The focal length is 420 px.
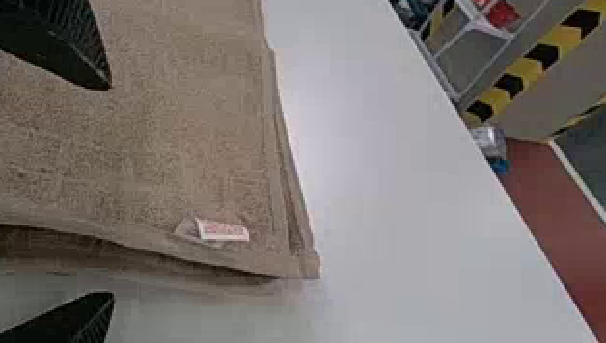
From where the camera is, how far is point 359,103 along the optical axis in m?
0.403

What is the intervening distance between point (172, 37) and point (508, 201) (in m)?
0.349

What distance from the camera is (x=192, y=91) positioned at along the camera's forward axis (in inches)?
11.77

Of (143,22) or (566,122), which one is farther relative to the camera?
(566,122)

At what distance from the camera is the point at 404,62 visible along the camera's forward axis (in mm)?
502

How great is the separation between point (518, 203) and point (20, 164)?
233.6 cm

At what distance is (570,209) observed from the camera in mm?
2423

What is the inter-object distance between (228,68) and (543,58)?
84.67 inches

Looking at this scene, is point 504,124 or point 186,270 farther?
point 504,124

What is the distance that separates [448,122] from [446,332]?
24.8cm

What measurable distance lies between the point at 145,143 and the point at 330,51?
0.803 ft

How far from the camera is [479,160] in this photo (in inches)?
17.57

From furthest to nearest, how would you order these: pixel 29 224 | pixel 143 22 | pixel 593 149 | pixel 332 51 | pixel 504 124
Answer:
pixel 593 149
pixel 504 124
pixel 332 51
pixel 143 22
pixel 29 224

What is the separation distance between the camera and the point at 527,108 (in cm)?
236.4

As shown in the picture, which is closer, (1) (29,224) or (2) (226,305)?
(1) (29,224)

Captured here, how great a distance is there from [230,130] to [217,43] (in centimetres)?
9.5

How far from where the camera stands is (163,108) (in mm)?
275

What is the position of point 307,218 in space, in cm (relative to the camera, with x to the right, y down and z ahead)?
(0.3, 3.2, 27.8)

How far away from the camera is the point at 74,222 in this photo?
0.649 ft

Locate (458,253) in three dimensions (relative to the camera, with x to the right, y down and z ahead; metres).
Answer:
(0.123, 0.066, 0.341)

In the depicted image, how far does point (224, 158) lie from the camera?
276mm

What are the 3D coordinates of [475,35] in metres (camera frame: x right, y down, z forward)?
(0.923, -0.730, 2.341)

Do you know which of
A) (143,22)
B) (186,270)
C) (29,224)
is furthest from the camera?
(143,22)
